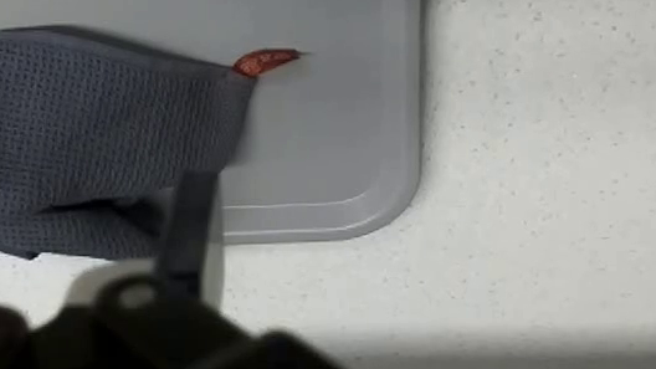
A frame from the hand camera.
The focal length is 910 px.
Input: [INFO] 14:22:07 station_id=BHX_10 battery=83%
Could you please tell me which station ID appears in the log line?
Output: The station ID in the log line is BHX_10.
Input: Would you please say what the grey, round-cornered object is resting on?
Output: A pale speckled surface
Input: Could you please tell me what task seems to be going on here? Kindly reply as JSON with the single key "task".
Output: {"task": "handling a cloth with a gripper"}
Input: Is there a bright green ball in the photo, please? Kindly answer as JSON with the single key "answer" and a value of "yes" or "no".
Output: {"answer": "no"}
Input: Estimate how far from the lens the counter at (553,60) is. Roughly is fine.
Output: 21 in
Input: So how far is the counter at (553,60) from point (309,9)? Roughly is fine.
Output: 6 in
